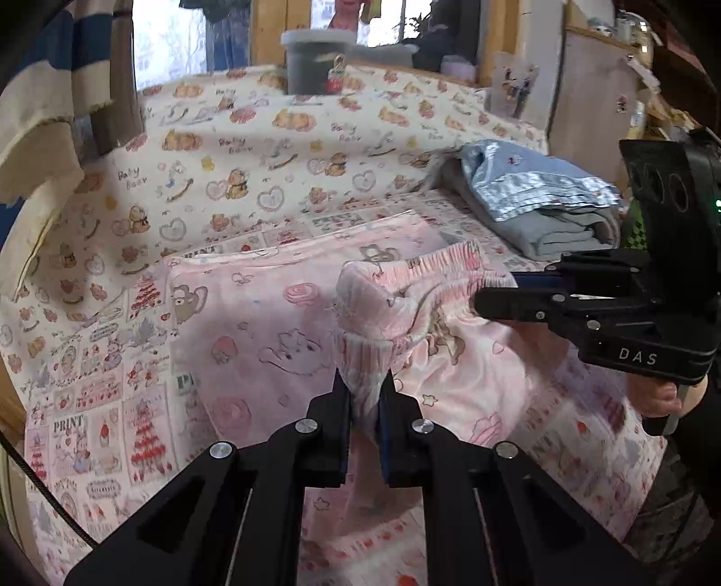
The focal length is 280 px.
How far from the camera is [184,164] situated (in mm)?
242

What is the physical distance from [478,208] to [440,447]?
1.203ft

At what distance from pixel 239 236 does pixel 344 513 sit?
0.30m

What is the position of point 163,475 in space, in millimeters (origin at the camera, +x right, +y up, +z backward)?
(-129, -115, -121)

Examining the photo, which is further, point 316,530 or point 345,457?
point 316,530

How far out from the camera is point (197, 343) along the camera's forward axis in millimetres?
168

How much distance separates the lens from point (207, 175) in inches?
10.43

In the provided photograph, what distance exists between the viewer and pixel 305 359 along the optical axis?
0.18 meters

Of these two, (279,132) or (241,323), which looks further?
(279,132)

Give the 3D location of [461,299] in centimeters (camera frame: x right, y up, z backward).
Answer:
(5.7, 0.1, -14.7)

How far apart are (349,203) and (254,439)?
32.2cm

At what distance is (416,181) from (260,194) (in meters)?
0.24

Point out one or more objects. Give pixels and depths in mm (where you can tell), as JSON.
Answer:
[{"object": "printed cover", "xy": [90, 406]}, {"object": "bear-print backrest", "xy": [316, 149], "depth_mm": 300}, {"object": "dark tub", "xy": [316, 59]}]

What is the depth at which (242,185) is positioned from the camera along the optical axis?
297mm

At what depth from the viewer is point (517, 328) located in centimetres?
15.0

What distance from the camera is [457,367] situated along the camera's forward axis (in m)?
0.13

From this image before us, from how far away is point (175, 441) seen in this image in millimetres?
139

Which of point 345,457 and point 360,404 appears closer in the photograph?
point 345,457
